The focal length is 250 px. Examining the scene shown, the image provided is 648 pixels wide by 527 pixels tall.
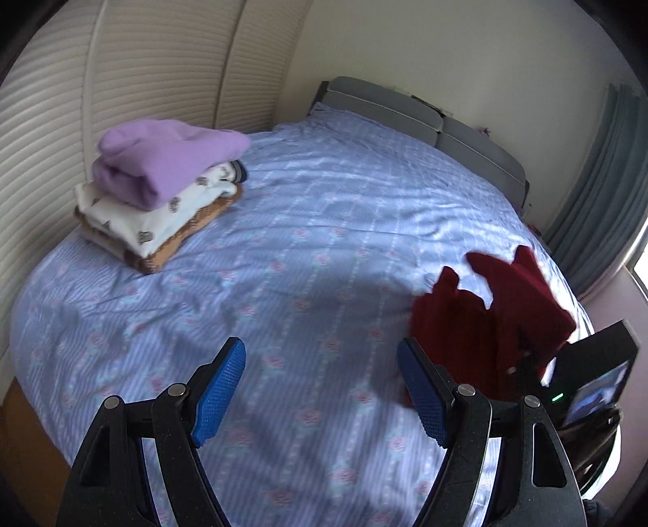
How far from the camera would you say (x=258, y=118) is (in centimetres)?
169.7

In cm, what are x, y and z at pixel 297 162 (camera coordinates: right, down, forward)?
(-6.1, -30.0, 61.1)

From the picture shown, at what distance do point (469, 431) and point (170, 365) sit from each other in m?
0.26

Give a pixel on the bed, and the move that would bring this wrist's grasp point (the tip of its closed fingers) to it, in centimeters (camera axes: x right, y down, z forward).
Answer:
(324, 227), offset (0.8, -11.7, 29.2)

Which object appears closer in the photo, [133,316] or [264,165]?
[133,316]

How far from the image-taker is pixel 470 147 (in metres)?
1.44

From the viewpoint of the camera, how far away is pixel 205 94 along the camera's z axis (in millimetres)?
1013

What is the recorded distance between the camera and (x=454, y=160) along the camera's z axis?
140.7 centimetres

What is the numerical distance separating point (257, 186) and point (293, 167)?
0.523 feet

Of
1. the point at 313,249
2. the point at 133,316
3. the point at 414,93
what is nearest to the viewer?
the point at 133,316

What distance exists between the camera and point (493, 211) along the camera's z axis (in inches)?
42.76

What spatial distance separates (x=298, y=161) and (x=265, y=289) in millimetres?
450

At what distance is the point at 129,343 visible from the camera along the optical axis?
0.656ft

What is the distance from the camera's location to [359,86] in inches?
57.12

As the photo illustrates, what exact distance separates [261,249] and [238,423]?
236 mm

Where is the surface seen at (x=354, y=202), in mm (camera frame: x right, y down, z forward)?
(77, -163, 530)

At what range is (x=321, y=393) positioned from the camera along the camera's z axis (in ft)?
0.76

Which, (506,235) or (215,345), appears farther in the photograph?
(506,235)
